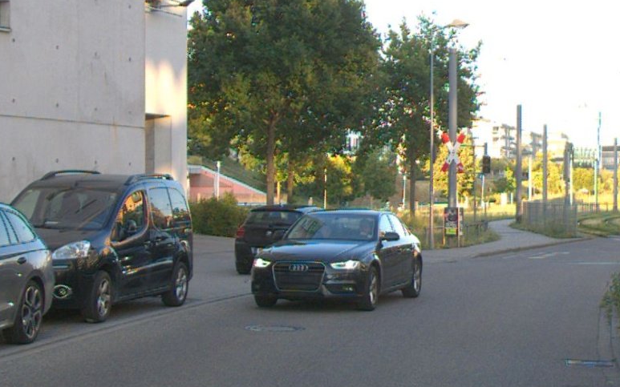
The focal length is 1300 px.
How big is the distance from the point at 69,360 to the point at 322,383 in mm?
2659

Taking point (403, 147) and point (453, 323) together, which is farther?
point (403, 147)

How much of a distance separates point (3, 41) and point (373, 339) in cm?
1148

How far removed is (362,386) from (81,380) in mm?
2376

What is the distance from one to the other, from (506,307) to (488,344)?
4.88 metres

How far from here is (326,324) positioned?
1620 centimetres

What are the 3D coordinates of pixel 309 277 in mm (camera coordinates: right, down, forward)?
(-2, 1158, 18728)

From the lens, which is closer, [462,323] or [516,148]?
[462,323]

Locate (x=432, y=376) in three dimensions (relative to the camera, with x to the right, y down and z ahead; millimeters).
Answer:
(1090, 1554, 11464)

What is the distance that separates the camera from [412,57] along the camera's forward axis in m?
62.1

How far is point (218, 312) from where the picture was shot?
17.5m

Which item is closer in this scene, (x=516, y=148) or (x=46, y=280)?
(x=46, y=280)

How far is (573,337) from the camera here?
1513 centimetres

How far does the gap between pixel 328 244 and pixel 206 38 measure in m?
31.6

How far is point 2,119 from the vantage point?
23.5m

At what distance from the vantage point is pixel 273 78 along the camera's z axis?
49.2 metres

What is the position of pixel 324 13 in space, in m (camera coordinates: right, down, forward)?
(0.57, -6.56, 49.37)

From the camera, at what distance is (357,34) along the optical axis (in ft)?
167

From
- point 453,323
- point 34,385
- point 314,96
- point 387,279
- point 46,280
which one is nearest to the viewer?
point 34,385

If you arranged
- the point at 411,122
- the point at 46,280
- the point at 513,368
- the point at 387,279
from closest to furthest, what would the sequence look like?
the point at 513,368 → the point at 46,280 → the point at 387,279 → the point at 411,122

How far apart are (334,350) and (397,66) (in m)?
50.7

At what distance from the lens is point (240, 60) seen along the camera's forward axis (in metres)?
49.5

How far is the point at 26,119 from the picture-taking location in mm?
24014
